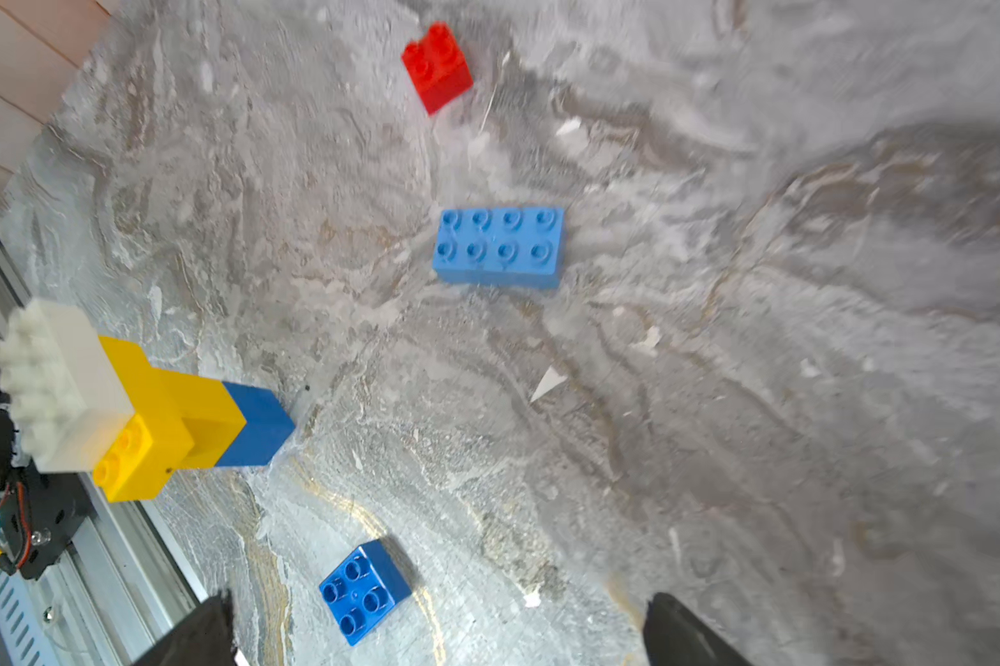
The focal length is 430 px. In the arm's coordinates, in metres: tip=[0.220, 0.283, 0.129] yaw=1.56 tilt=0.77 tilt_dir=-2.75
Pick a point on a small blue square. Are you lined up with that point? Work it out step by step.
Small blue square: pixel (364, 592)
Spot straight below the gripper: (533, 548)
Gap right in the picture ≈ -0.082 m
Gap up in the picture ≈ -0.022 m
Picture right, in the arm's axes = (cos(yaw), sin(yaw)) = (cos(1.56), sin(1.56)) = (0.011, 1.000)
Picture up, in the arm's axes = (-sin(yaw), cos(yaw)) = (-1.000, 0.011)
Move = gap right * picture right + gap up * picture up = -0.082 * (0.011, 1.000) + (-0.022) * (-1.000, 0.011) = (0.021, -0.082) m
Target = tip + move = (0.220, 0.283) + (0.021, -0.082) = (0.241, 0.201) m
Length of the move = sqrt(0.021^2 + (-0.082)^2) = 0.085 m
Lined up (within 0.02 m)? 0.085 >= 0.02, so no
